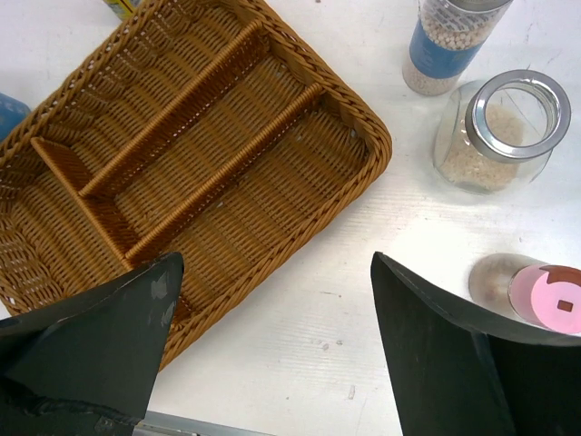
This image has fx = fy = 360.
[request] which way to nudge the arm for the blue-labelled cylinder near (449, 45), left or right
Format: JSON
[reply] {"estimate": "right"}
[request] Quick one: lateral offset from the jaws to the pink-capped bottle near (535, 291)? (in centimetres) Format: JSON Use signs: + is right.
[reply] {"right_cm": 18}
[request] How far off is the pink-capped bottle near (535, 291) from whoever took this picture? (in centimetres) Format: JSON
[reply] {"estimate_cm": 25}
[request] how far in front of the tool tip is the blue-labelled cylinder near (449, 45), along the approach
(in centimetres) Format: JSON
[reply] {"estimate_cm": 20}
